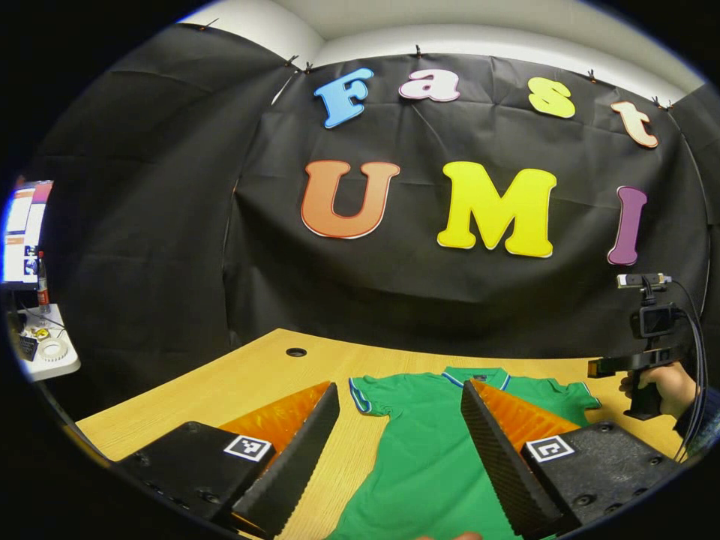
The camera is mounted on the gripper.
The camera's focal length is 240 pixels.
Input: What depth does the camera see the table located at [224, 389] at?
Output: 14.8in.
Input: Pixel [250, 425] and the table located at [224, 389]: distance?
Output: 16.8in.
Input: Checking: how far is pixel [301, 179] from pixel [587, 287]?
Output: 40.2in.
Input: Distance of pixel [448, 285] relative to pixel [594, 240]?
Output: 19.5in.
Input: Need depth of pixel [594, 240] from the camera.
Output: 17.6in.
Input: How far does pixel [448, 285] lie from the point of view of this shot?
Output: 25.7in.
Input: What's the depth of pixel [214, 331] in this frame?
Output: 30.0in.
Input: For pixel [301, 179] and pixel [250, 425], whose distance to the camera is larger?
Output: Pixel [301, 179].
